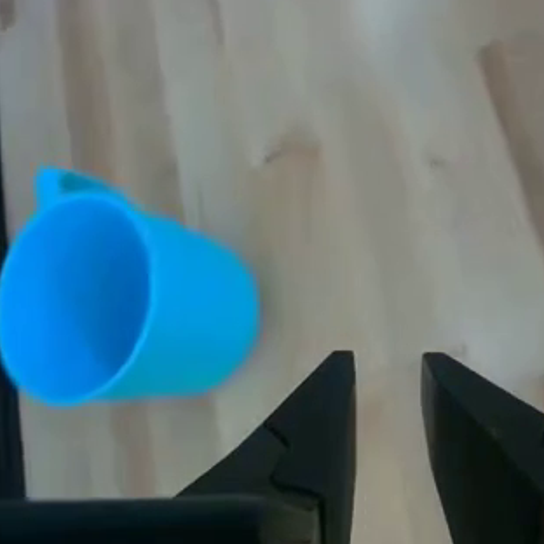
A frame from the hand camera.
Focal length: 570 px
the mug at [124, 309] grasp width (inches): 3.0
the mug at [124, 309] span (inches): 4.4
